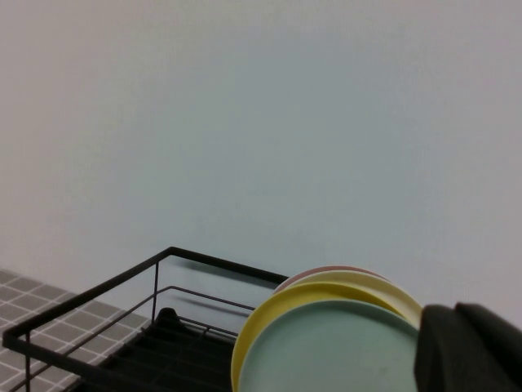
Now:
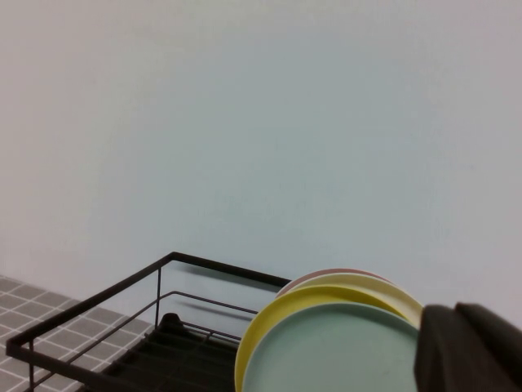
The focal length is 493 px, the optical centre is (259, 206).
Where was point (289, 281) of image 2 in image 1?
[286, 278]
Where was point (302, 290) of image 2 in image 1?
[300, 286]
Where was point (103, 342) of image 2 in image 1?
[99, 336]
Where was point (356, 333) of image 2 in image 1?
[353, 331]
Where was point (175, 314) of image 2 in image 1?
[172, 309]
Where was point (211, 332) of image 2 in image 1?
[208, 328]
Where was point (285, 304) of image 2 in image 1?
[282, 300]
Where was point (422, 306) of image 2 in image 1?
[421, 307]
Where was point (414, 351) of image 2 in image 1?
[414, 351]
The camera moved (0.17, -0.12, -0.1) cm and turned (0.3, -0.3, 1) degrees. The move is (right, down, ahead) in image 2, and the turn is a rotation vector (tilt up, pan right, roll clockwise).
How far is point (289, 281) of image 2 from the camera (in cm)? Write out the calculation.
Match in image 1: (286, 278)
Lens distortion: small
Corrected for the turn = (286, 278) rotated by (-0.3, 0.3, -1) degrees = (290, 280)
Disparity in x = 290 − 289 = 1 px, too small to triangulate
Depth ≈ 63.7 cm
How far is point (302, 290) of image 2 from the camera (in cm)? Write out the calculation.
Match in image 1: (300, 286)
Lens distortion: small
Corrected for the turn = (300, 286) rotated by (-0.3, 0.3, -1) degrees = (304, 288)
Disparity in x = 304 − 302 = 2 px, too small to triangulate
Depth ≈ 45.4 cm
